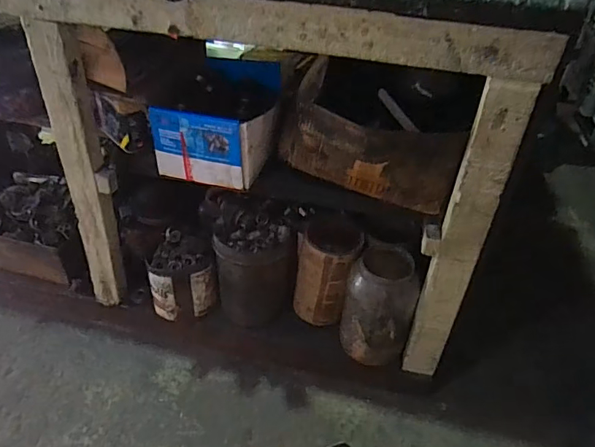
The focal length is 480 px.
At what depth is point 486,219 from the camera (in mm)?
779

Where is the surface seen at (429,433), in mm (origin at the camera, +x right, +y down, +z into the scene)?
(278, 443, 1014)

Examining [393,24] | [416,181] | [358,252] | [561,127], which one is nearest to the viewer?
[393,24]

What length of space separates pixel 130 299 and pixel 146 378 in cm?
18.9

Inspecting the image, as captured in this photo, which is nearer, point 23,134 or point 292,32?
point 292,32

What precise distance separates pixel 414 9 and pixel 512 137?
0.767 ft

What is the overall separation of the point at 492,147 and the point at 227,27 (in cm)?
42.8

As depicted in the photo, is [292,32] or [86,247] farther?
[86,247]

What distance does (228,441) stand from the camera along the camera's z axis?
3.231 ft

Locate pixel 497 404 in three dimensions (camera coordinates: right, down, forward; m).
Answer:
(0.437, 0.397, 1.051)

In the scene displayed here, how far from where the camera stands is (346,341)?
1.030 metres

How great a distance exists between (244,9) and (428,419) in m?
0.883

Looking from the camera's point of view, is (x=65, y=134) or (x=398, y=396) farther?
(x=398, y=396)

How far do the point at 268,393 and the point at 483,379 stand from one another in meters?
0.481

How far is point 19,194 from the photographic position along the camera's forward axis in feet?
3.817

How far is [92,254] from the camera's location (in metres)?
1.075

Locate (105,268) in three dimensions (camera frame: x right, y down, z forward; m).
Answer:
(-0.435, 0.101, 1.086)

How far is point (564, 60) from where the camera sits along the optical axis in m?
0.628

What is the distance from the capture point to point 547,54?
2.028 ft

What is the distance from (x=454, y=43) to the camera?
0.638 m

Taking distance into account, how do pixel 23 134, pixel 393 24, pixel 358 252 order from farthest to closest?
pixel 23 134, pixel 358 252, pixel 393 24

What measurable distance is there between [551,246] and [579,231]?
19.6 centimetres

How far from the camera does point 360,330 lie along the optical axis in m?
0.986
